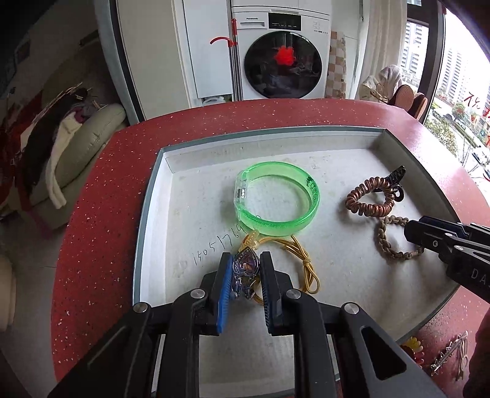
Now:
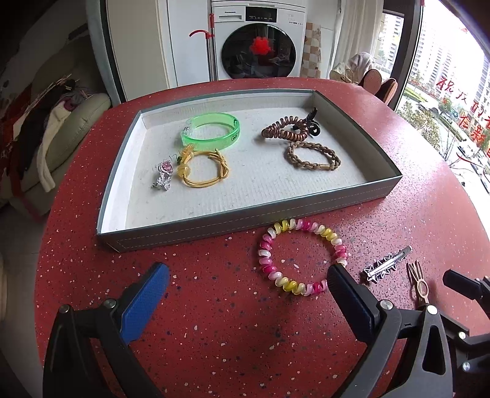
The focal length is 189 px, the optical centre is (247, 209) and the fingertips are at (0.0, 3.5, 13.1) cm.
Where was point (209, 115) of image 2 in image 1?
[269, 165]
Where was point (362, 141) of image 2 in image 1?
[441, 209]
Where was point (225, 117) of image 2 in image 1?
[291, 170]
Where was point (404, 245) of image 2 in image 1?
[460, 326]
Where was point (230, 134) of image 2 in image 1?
[310, 212]
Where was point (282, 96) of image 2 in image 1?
[349, 136]
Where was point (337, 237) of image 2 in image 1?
[419, 344]
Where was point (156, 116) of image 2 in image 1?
[188, 156]
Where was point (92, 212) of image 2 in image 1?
[111, 308]
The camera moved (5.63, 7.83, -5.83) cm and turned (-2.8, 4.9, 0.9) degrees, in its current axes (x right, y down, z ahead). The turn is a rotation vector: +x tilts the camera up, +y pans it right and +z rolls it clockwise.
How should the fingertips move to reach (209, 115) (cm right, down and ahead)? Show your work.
Match in image 1: (269, 165)
Lens distortion: too large to triangulate
Depth ≈ 23.2 cm
Right of the camera ≈ -5.1 cm
Down from the camera ≈ -12.8 cm
From the fingertips = (right, down, depth) - fingertips = (-5.1, -12.8, 23.2) - (0.0, 3.5, 13.1) = (-5.1, -16.3, 10.1) cm
Would closing now pinch that exact spot? no
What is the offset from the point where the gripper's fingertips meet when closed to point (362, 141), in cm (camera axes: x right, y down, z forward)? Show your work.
Match in image 1: (441, 209)
Lens distortion: too large to triangulate
Depth ≈ 19.9 cm
Right of the camera ≈ 14.8 cm
Down from the camera ≈ -8.7 cm
From the fingertips = (right, down, depth) - fingertips = (14.8, -8.7, 19.9) - (0.0, 3.5, 13.1) = (14.8, -12.2, 6.8) cm
Would closing now pinch that exact spot? no
